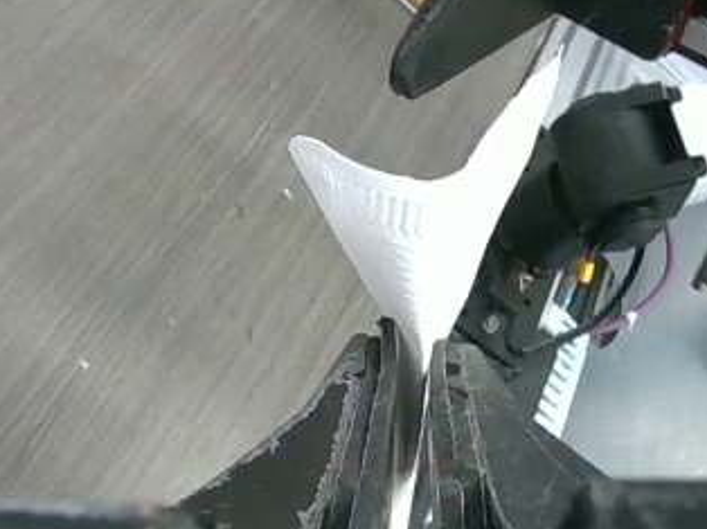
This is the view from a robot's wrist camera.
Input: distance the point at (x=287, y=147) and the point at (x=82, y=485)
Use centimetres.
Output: 22.9 centimetres
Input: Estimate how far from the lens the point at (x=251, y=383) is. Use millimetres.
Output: 470 millimetres
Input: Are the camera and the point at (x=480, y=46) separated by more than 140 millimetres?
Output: yes
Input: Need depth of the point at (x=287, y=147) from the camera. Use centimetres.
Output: 54.0 centimetres
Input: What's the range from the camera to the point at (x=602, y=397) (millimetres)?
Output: 598 millimetres
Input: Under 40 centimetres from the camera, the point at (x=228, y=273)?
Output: no
